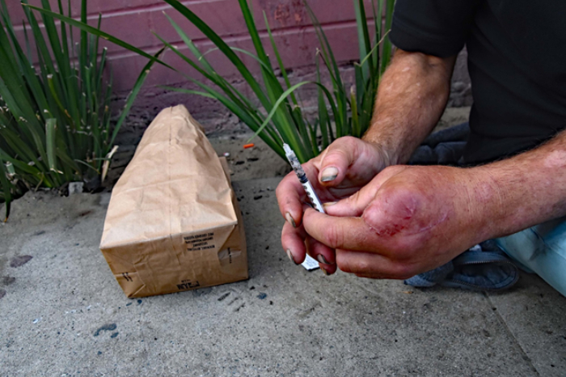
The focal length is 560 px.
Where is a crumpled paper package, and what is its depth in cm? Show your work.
Location: (175, 214)
Edges: (171, 292), (178, 106)
Span in the image = √((178 − 171)² + (292 − 106)²) = 186 px
True span ≈ 20.0 cm
Distance = focal length × true span ÷ span in the image = 560 × 20.0 ÷ 186 = 60.2 cm
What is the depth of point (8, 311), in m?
0.618
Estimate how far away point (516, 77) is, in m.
0.576
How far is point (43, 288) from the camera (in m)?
0.646
